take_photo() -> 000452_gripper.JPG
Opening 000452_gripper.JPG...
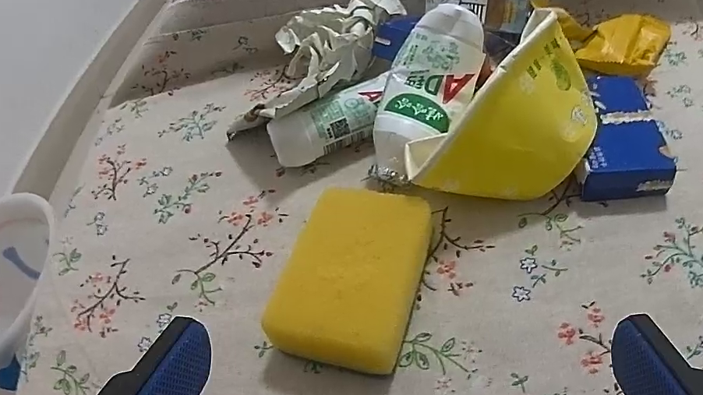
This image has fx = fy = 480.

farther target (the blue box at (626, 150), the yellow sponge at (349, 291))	the blue box
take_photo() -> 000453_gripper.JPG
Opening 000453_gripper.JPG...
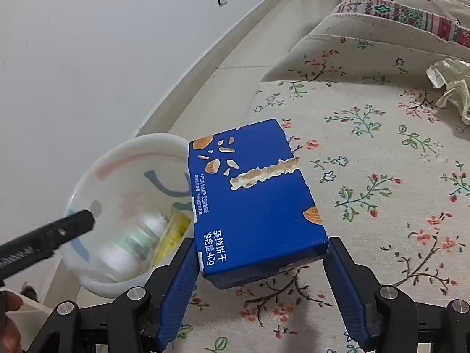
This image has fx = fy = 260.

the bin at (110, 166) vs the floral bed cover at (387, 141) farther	the bin
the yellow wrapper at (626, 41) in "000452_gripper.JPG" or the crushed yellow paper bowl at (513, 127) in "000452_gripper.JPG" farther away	the yellow wrapper
